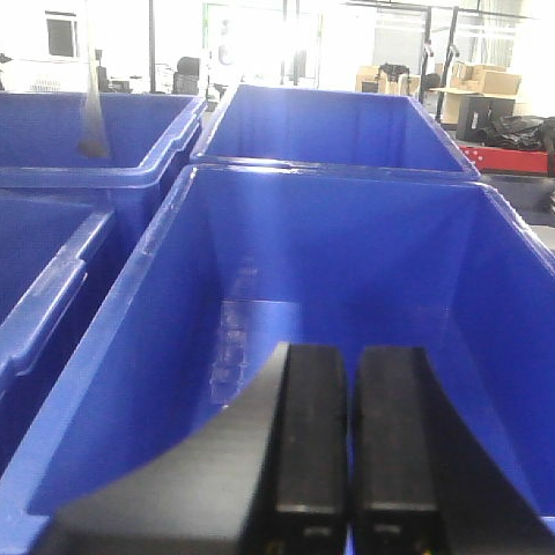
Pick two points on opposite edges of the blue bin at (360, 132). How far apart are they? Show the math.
Real size ≈ 34.6 cm
Edge pixels: (209, 122), (449, 138)
Size in pixels = √((449 - 209)² + (138 - 122)²) = 241 px
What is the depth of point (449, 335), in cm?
67.3
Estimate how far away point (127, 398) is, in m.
0.38
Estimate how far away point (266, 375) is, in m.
0.10
